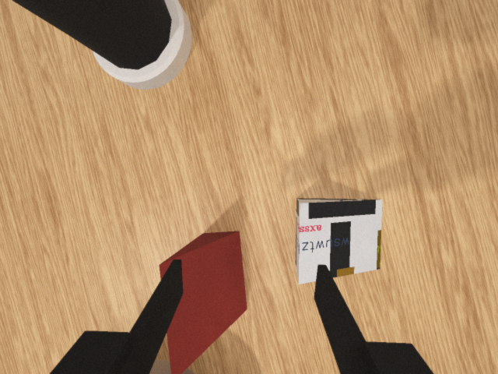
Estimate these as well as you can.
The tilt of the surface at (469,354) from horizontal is 0°.
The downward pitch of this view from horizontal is 81°.
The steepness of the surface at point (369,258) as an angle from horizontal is 29°.
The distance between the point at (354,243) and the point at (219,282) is 11 cm.
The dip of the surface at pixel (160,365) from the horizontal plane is 70°.
